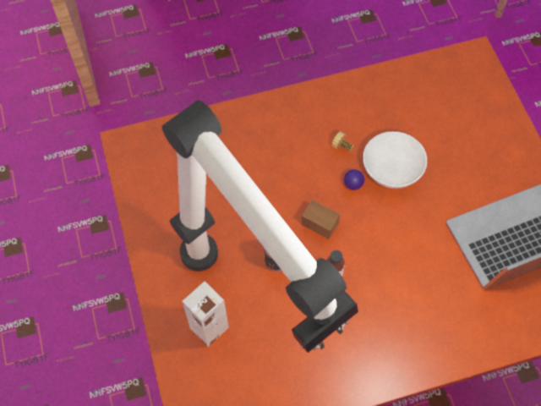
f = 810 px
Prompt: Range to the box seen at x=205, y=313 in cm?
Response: 182 cm

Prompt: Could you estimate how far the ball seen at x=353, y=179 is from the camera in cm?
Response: 214 cm

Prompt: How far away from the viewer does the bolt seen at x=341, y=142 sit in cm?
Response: 222 cm

